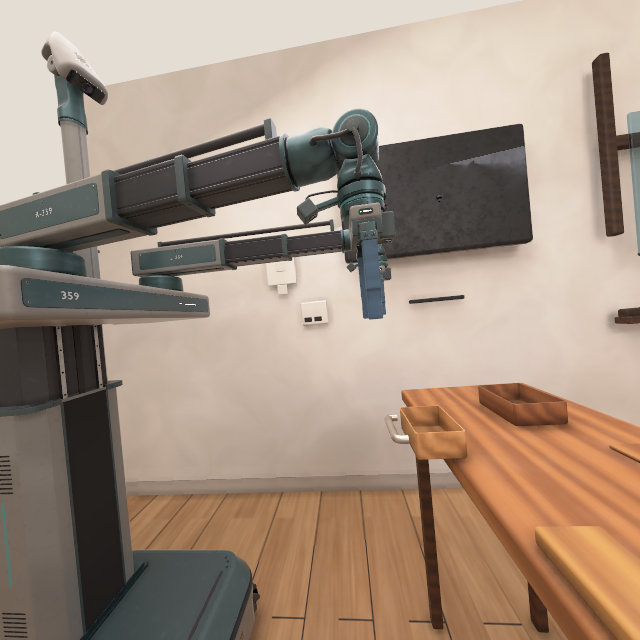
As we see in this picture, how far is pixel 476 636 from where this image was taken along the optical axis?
78.3 centimetres

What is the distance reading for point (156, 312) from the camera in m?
0.69

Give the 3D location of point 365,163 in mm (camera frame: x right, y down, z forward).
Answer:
(61, -208, 327)

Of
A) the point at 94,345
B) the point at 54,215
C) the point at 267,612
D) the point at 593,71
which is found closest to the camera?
the point at 54,215

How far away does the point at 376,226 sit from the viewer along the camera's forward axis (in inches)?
12.44

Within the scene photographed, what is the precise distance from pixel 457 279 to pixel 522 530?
1.34 meters

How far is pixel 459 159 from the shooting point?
1.30 m

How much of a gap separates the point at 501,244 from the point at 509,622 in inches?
59.51

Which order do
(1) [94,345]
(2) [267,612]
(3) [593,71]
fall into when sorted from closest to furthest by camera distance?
(1) [94,345]
(2) [267,612]
(3) [593,71]

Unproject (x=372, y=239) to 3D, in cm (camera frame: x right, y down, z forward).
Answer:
(6.5, -9.9, 30.2)

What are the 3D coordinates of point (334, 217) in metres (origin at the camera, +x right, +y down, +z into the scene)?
(0.087, -0.615, 1.475)

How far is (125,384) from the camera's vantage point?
1.63 metres

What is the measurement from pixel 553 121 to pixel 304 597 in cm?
256.9

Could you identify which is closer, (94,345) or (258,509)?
(94,345)

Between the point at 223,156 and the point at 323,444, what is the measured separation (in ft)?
5.00

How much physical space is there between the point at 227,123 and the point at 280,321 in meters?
1.28

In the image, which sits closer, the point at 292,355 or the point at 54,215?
the point at 54,215

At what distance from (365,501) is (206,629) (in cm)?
94.5

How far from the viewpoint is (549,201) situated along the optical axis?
1359mm

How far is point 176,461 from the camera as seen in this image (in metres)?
1.60

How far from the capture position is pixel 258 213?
1520 millimetres

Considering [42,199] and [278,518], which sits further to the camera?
[278,518]

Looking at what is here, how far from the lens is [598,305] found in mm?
1344
